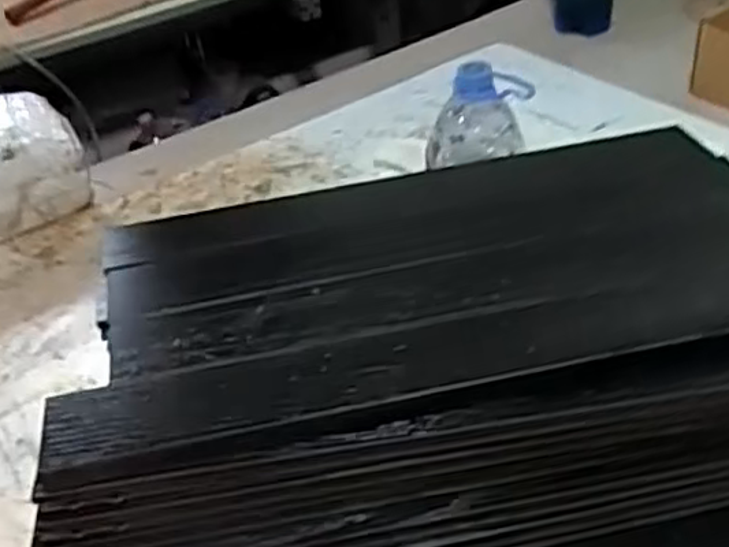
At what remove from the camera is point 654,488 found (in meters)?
0.43

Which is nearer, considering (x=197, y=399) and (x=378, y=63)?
(x=197, y=399)

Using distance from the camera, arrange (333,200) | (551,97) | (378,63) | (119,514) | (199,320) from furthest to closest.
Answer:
(378,63) > (551,97) > (333,200) > (199,320) > (119,514)

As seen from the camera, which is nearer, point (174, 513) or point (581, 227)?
point (174, 513)

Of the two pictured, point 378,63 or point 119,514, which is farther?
point 378,63

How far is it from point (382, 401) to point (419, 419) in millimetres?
20

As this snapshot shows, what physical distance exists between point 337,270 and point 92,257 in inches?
16.69

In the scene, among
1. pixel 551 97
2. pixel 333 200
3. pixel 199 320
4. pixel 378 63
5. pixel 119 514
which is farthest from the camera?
pixel 378 63

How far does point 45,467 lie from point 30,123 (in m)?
0.57

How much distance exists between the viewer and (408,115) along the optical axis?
103.1 centimetres

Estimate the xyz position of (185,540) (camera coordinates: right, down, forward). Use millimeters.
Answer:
(-88, 131, 402)

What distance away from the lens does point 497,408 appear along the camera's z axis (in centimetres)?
39.8

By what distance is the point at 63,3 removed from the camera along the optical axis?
1674mm

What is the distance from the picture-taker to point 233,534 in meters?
0.40

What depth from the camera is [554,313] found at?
435 millimetres

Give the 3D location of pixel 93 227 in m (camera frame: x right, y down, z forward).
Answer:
(-0.277, -0.047, 0.852)

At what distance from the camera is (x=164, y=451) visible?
38.2 cm

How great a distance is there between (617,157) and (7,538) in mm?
474

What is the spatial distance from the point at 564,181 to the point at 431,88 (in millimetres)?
515

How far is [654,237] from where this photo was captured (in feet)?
1.55

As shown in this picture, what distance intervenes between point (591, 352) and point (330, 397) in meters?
0.13

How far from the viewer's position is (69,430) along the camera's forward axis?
1.287 feet

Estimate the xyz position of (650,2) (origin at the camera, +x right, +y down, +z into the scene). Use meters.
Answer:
(0.368, -0.349, 1.103)
